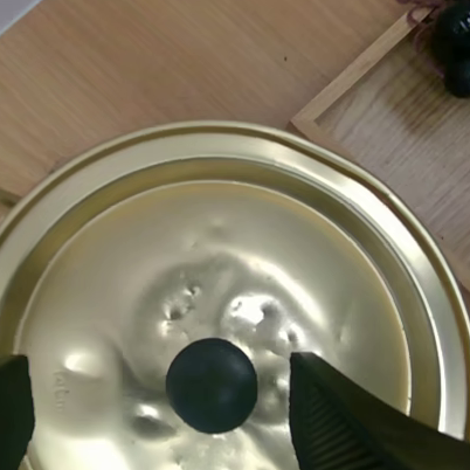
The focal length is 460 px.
1. Verify: width of the black knob > 0.5 inches?
yep
2. Where along the depth axis is the black knob, counting from the camera? A rough figure will do.
Roughly 5 inches.
